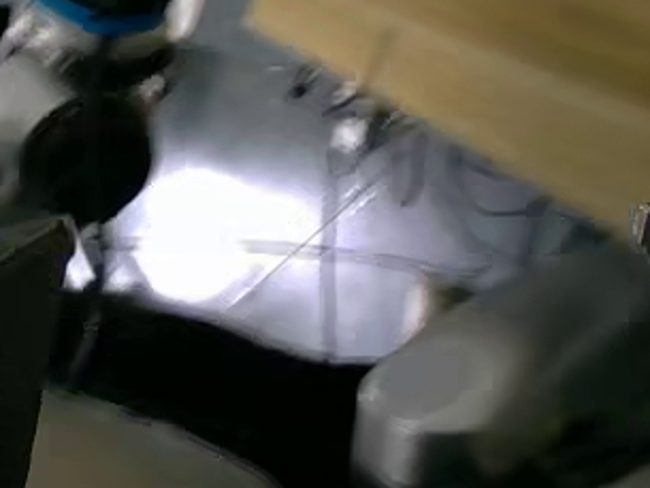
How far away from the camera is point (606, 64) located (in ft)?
1.344

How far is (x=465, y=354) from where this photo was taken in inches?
18.94

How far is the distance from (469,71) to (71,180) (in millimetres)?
255

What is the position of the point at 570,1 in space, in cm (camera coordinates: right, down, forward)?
(12.9, -12.8, 43.1)

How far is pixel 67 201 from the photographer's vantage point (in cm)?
34.8

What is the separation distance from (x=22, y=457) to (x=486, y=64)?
1.429 feet

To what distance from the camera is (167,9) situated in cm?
34.1

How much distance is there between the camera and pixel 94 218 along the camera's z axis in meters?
0.360

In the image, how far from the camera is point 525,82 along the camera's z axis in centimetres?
45.7

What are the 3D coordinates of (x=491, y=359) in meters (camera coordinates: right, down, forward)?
(0.092, 0.063, 0.477)

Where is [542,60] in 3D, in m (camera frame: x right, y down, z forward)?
(0.118, -0.100, 0.448)

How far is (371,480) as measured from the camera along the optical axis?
18.31 inches

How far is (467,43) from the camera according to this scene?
0.498 meters

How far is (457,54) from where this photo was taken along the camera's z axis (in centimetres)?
50.6
